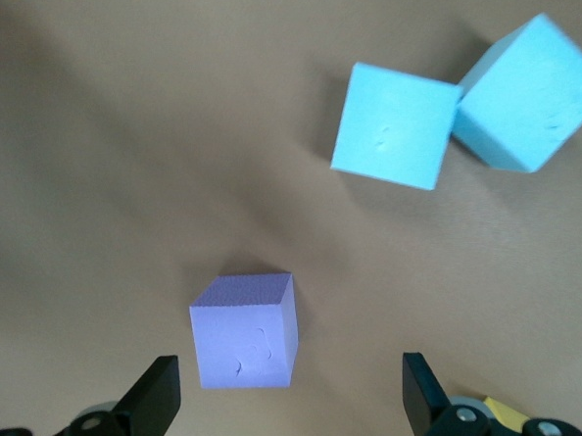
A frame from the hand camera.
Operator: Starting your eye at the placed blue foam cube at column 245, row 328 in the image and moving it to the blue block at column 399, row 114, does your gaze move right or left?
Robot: Right.
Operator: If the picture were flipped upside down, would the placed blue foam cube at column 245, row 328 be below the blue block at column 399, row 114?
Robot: No.
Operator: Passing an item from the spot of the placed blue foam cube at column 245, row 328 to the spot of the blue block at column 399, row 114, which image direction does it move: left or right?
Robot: Right.
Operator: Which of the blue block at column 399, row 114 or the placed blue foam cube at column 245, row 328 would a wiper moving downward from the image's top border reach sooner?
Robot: The blue block.
